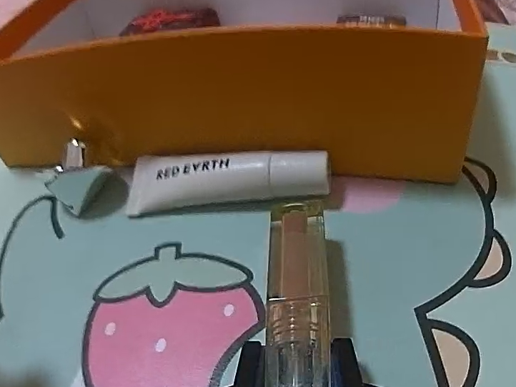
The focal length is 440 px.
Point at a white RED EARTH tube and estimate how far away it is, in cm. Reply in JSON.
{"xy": [224, 179], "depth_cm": 16.6}
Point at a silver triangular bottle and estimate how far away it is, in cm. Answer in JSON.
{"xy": [78, 182], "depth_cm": 17.5}
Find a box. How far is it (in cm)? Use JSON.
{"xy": [239, 97], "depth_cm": 15.2}
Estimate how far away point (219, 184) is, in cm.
16.7
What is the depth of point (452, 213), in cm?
16.4
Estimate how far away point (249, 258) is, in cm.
16.0
